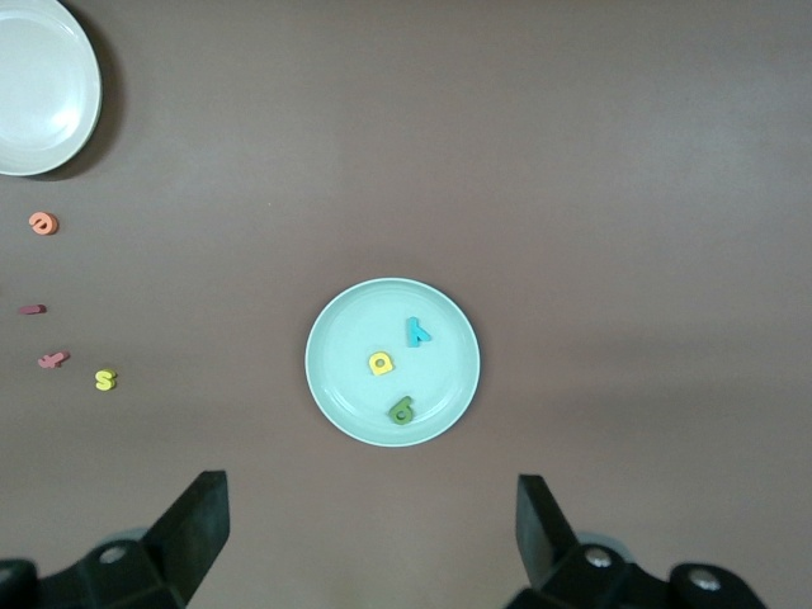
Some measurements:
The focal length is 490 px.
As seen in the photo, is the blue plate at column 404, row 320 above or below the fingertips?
above

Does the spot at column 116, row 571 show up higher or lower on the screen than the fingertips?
lower

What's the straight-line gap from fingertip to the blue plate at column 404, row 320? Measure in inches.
16

